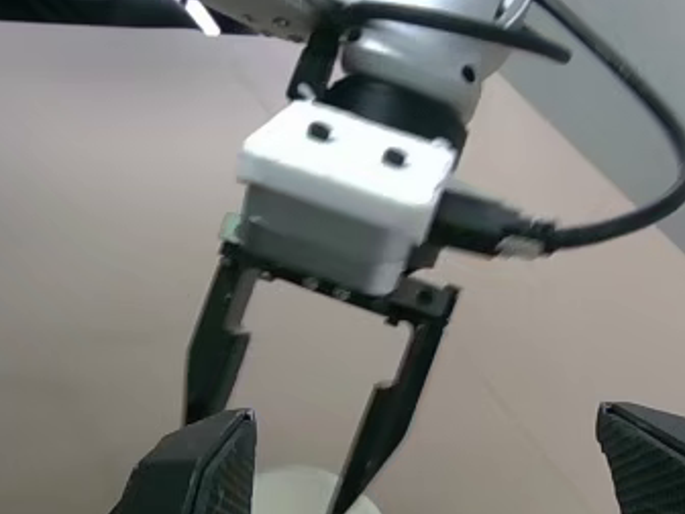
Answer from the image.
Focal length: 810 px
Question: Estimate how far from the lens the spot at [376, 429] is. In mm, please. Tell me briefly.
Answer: The spot at [376, 429] is at a depth of 275 mm.

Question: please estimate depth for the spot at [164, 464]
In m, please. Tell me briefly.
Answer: The spot at [164, 464] sits 0.079 m from the camera.

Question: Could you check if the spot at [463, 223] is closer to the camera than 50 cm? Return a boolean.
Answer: true

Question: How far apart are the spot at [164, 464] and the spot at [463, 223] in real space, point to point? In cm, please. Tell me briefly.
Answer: The distance separating the spot at [164, 464] and the spot at [463, 223] is roughly 17.0 cm.

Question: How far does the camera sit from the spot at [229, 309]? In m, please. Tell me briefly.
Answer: The z-distance from the camera to the spot at [229, 309] is 0.260 m.

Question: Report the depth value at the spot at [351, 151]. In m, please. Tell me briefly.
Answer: The range from the camera to the spot at [351, 151] is 0.197 m.

